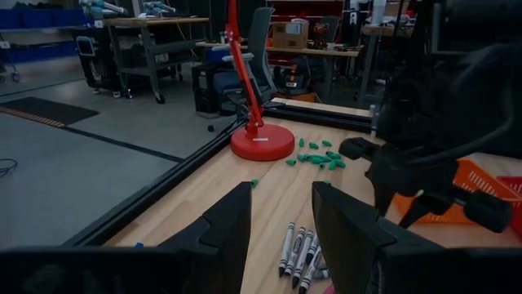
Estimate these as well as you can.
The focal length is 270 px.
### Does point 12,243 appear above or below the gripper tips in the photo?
In the photo, point 12,243 is below the gripper tips.

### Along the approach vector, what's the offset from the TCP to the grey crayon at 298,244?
Around 18.9 centimeters forward.

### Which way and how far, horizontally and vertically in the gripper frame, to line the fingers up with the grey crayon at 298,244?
Move 3.6 centimeters right and 18.2 centimeters down.

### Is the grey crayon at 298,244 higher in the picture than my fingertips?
No.

